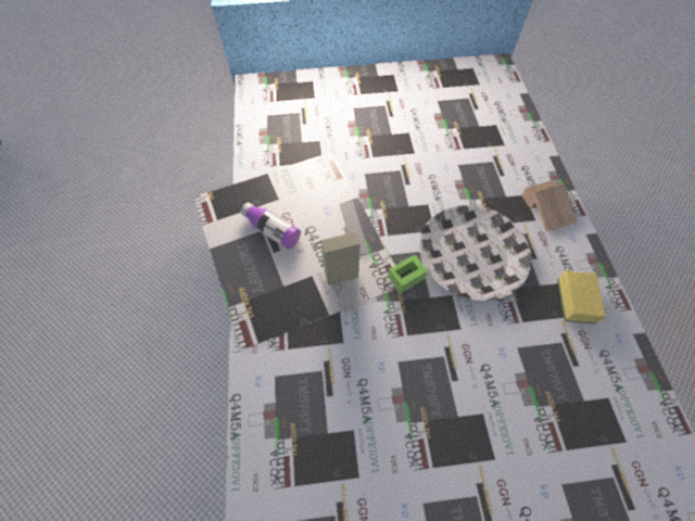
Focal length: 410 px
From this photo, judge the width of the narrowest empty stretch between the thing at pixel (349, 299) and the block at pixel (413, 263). 3.0 in
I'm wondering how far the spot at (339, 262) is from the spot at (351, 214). 7.1 in
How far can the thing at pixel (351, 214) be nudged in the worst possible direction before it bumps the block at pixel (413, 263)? 2.5 in
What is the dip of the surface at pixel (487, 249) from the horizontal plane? 0 deg
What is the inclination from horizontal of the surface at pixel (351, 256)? 90 deg
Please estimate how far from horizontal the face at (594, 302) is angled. 0 deg
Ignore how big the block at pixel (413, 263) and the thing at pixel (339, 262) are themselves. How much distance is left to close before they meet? 2.3 in
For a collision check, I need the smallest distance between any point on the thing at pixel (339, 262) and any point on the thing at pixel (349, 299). 1.0 in
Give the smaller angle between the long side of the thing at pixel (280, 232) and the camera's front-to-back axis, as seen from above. 55 deg
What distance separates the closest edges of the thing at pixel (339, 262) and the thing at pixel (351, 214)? 0.8 in
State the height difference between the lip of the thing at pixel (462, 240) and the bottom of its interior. 0.7 in
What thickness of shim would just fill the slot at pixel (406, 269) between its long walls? 0.8 in
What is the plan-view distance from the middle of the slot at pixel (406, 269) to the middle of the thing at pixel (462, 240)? 6.0 in
